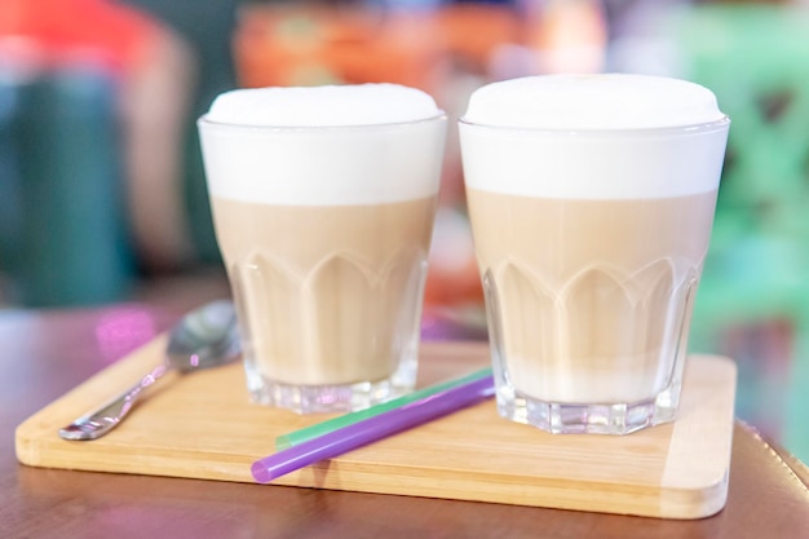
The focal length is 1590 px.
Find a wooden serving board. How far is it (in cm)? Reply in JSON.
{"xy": [414, 456], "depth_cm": 49.2}
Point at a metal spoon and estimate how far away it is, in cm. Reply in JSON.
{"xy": [181, 356], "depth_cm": 59.5}
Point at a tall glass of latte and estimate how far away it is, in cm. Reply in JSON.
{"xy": [592, 239], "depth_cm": 50.2}
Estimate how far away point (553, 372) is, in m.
0.526
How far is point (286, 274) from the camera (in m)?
0.554
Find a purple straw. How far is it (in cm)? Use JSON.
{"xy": [370, 431], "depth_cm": 50.7}
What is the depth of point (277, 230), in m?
0.543
